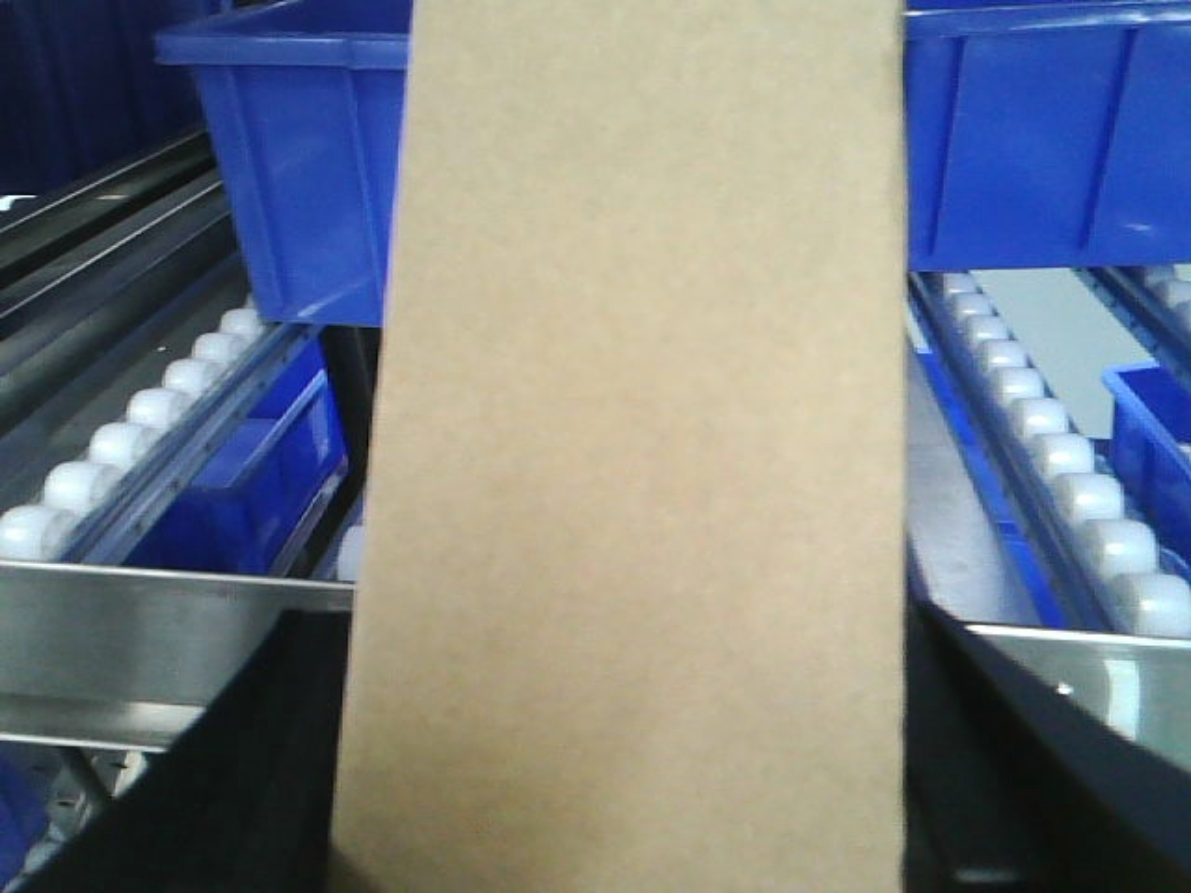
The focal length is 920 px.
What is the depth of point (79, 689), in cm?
36.8
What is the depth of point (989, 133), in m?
0.58
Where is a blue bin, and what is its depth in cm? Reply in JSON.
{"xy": [307, 168], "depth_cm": 53.5}
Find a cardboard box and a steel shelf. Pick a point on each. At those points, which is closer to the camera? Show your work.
Cardboard box: at (633, 467), depth ≈ 8.3 cm
Steel shelf: at (151, 603), depth ≈ 34.6 cm
Comparison: 8.3 < 34.6
Answer: cardboard box
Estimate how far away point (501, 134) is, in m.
0.09
